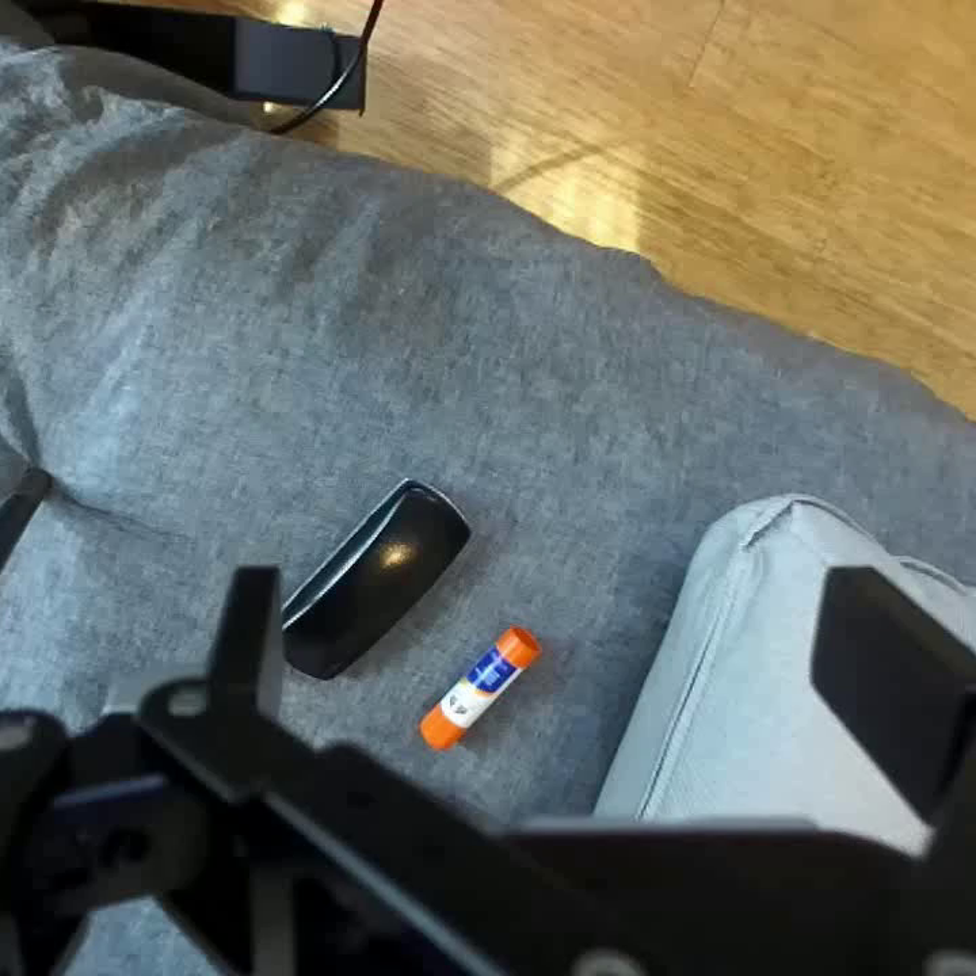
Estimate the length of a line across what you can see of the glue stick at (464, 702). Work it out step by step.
True span ≈ 10.9 cm
Endpoints: (427, 741), (531, 634)
Apparent span = √((531 - 427)² + (741 - 634)²) = 149 px
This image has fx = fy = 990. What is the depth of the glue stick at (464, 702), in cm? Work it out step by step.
Distance from the camera = focal length × true span / apparent span = 990 × 10.9 / 149 = 72.4 cm
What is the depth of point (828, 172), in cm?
123.6
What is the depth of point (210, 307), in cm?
67.6
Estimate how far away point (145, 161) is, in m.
0.710
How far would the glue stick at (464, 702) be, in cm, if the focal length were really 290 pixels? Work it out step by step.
Distance from the camera = focal length × true span / apparent span = 290 × 10.9 / 149 = 21.2 cm
